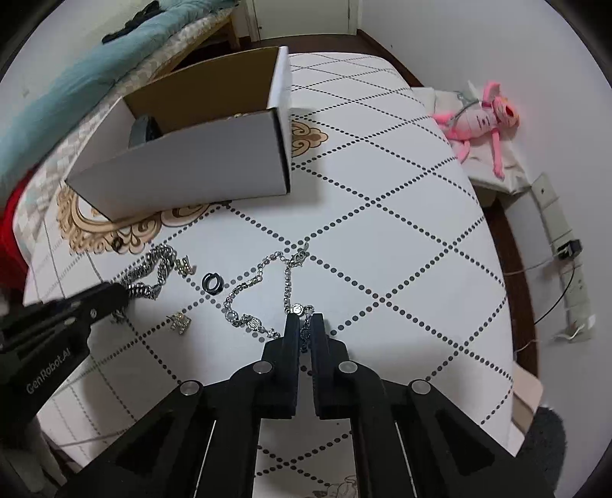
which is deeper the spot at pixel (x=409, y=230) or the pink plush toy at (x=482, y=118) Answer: the pink plush toy at (x=482, y=118)
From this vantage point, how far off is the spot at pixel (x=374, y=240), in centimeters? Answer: 14.6 centimeters
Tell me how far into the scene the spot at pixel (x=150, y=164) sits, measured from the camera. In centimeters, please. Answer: 11.6 centimeters
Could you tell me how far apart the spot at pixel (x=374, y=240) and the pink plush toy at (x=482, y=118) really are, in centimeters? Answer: 66.7 centimeters
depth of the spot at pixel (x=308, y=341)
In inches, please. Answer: 5.0 inches
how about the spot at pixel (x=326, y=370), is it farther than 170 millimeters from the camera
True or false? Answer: false
